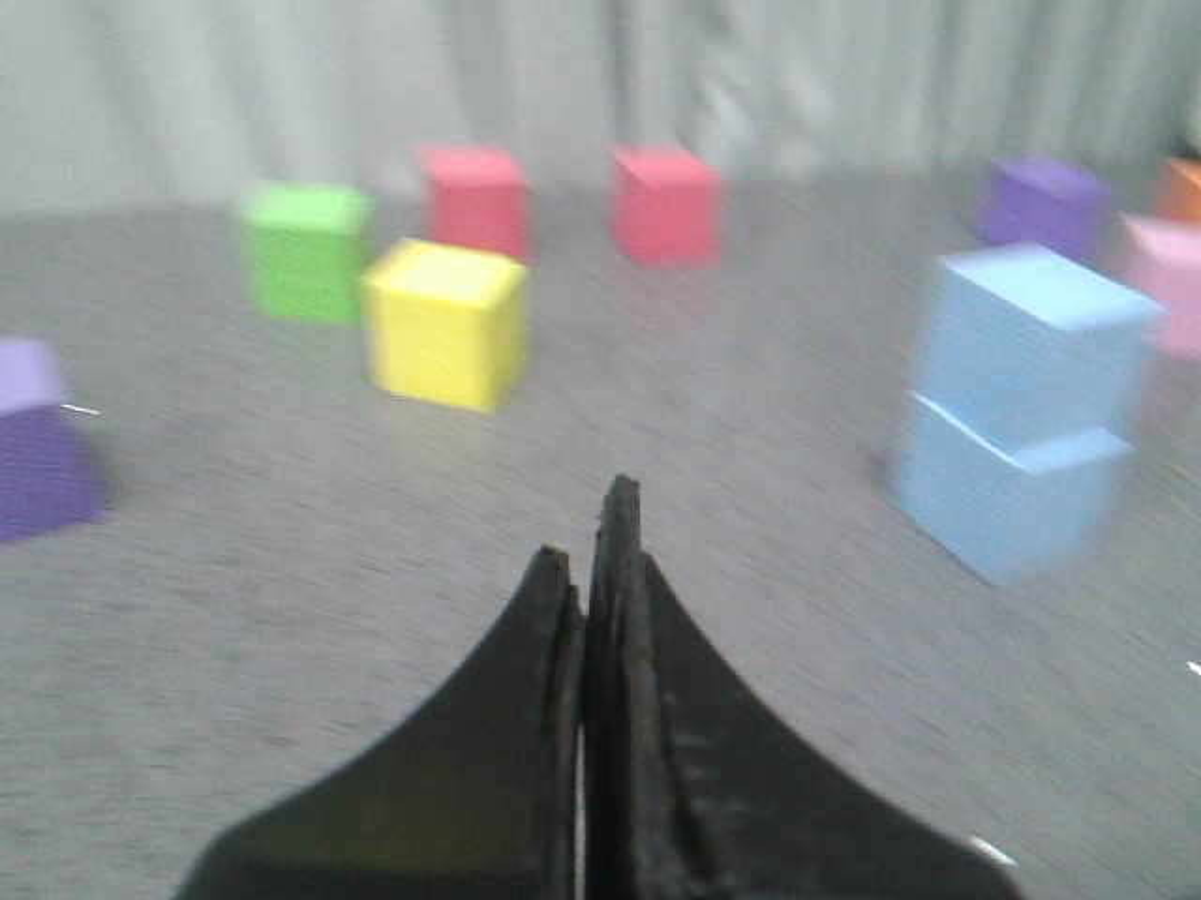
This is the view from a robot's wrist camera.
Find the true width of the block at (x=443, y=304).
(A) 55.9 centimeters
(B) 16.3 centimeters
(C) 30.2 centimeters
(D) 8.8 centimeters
(D)
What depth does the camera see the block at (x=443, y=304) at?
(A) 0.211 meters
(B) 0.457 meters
(B)
